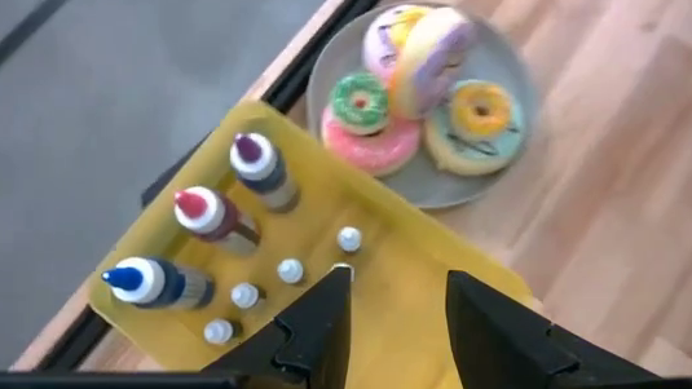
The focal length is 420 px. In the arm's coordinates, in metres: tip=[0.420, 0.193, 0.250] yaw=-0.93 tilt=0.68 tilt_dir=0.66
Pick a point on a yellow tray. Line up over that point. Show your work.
Yellow tray: pixel (378, 304)
Spot straight below the gripper: (388, 338)
Offset right in the image ≈ -0.007 m
Offset up in the image ≈ 0.027 m
Image right, in the arm's axes = (cos(yaw), sin(yaw)) = (cos(-0.93), sin(-0.93)) = (0.598, -0.802)
Image up, in the arm's axes = (-sin(yaw), cos(yaw)) = (0.802, 0.598)
Move = offset right · image right + offset up · image up = -0.007 · (0.598, -0.802) + 0.027 · (0.802, 0.598) = (0.017, 0.022) m
New position = tip + move = (0.420, 0.193) + (0.017, 0.022) = (0.437, 0.215) m
Distance to move = √(0.017² + 0.022²) = 0.028 m
Lined up before the move (within 0.02 m)? 0.028 ≥ 0.02, so no
